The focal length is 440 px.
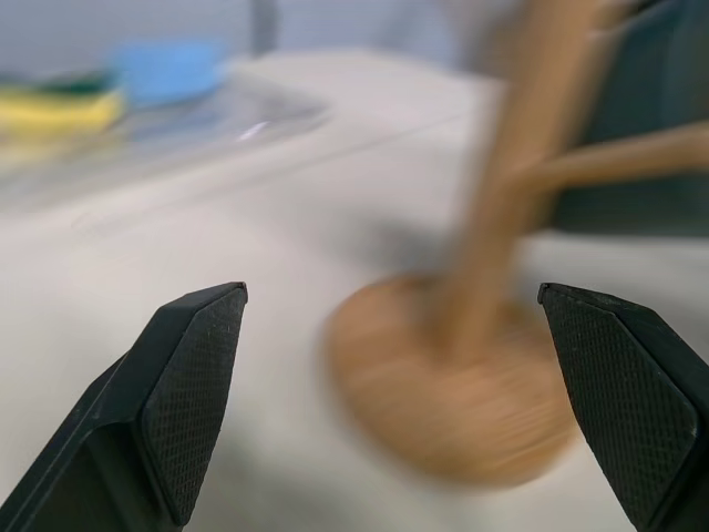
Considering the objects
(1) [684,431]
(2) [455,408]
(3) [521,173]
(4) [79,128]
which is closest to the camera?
(1) [684,431]

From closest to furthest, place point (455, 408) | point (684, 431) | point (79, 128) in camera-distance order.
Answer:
1. point (684, 431)
2. point (455, 408)
3. point (79, 128)

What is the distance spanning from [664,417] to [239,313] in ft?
0.262

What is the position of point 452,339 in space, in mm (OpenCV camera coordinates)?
(42, 31, 190)

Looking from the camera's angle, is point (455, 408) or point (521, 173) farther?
point (455, 408)

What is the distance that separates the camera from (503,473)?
6.59 inches

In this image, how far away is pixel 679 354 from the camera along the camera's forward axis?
0.217 feet

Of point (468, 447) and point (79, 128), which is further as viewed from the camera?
point (79, 128)

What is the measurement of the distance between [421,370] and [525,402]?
0.047 m

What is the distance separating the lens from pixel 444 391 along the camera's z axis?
0.633 ft

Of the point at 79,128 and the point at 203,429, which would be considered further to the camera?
the point at 79,128

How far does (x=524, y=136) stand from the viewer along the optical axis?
142 mm

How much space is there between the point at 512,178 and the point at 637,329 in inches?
3.31

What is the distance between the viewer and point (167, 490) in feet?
0.208

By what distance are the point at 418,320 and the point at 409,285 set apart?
2.7 cm

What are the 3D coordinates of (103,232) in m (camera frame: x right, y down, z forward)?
(-0.163, -0.023, 0.282)

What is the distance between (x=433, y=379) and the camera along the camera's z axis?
198 mm

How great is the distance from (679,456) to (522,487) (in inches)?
4.88

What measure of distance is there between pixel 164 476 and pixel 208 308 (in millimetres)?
28

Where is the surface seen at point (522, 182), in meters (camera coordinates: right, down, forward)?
(0.055, -0.028, 0.143)

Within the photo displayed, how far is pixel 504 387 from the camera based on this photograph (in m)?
0.197

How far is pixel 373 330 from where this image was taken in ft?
0.701

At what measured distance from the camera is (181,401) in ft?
0.220
